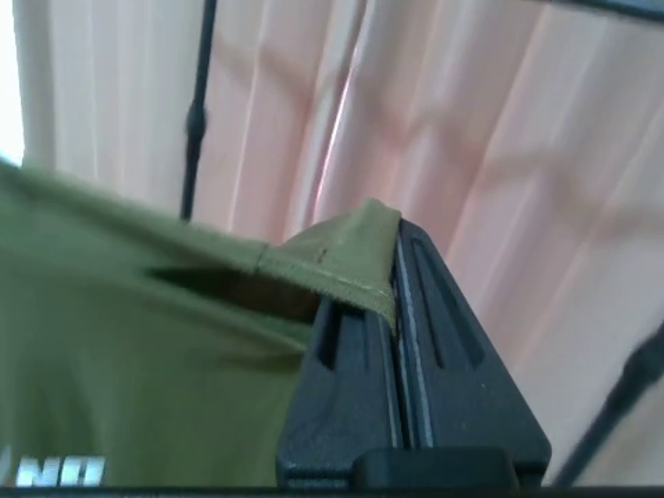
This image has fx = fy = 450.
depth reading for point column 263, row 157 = 1.042 meters
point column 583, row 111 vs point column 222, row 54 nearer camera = point column 583, row 111
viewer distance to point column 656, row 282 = 0.624 meters
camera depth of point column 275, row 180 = 1.066 meters
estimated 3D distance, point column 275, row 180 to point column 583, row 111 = 0.659 meters
